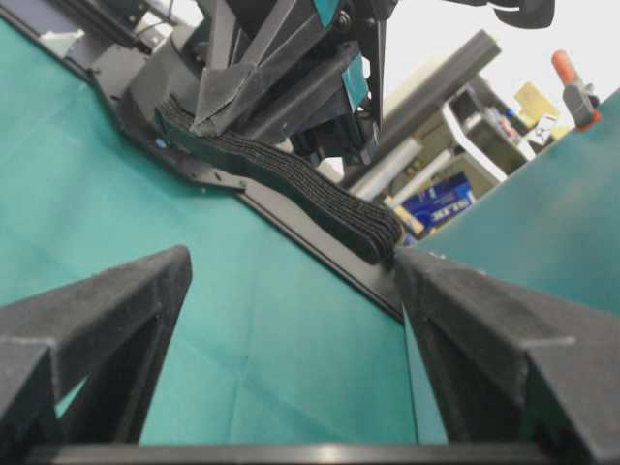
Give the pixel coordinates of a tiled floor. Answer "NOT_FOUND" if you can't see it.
NOT_FOUND
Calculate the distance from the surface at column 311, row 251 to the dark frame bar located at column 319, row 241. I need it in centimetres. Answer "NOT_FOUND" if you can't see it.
3.4 cm
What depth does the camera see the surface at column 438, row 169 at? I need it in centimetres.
267.3 cm
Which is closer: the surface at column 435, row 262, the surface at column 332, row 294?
the surface at column 435, row 262
